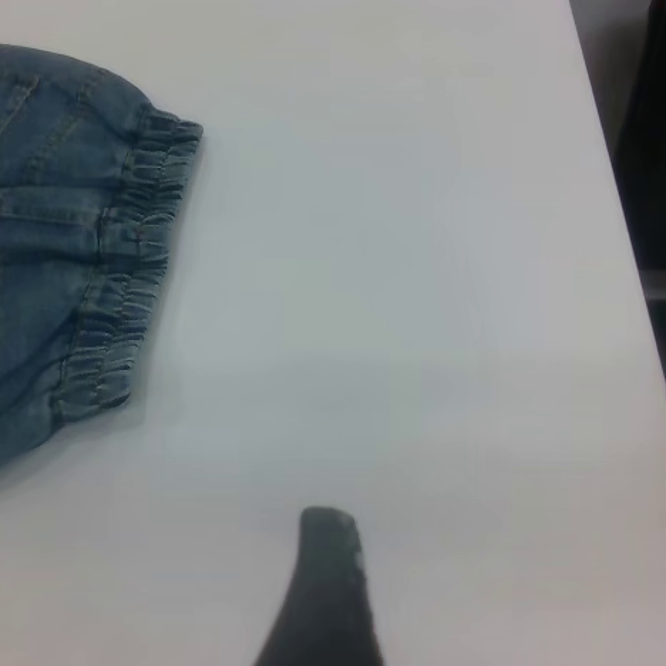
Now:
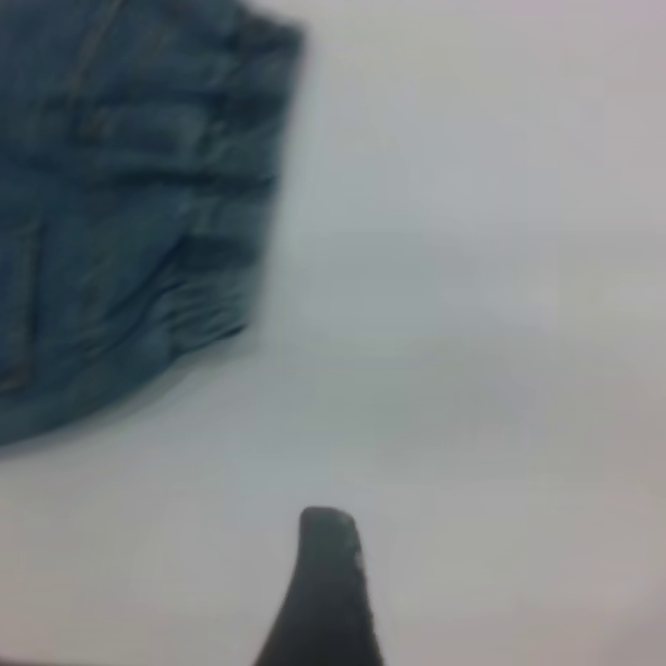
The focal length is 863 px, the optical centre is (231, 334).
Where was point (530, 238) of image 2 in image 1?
[403, 322]
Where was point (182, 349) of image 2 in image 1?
[65, 420]
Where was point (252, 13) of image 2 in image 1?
[153, 111]
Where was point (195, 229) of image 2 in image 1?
[86, 305]
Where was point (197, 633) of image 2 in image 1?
out of view
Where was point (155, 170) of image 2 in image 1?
[51, 248]
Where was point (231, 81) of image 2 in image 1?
[129, 171]
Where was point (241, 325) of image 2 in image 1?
[128, 395]
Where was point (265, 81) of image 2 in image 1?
[162, 172]
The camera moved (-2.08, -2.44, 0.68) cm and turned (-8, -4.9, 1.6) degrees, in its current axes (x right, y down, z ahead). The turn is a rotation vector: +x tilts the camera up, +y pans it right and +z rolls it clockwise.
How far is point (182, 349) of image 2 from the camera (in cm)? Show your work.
Same point in image 1: (65, 420)
Lens distortion: small
Corrected for the turn = (65, 420) rotated by (8, 4.9, -1.6) degrees = (142, 302)
Parallax in y = 302 - 349 = -47 px
Pixels from centre = 302 - 334 = -32 px
Depth = (focal length · move down - pixels from centre · move ahead) / parallax = (863 · (-2.44) - (-32) · 0.68) / (-47) = (-2105.72 - (-21.76)) / (-47) = -2083.96 / (-47) = 44.3 cm
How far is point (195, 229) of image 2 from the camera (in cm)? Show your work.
Same point in image 1: (86, 305)
Lens distortion: small
Corrected for the turn = (86, 305) rotated by (8, 4.9, -1.6) degrees = (157, 187)
Parallax in y = 187 - 229 = -42 px
Pixels from centre = 187 - 334 = -147 px
Depth = (focal length · move down - pixels from centre · move ahead) / parallax = (863 · (-2.44) - (-147) · 0.68) / (-42) = (-2105.72 - (-99.96)) / (-42) = -2005.76 / (-42) = 47.8 cm
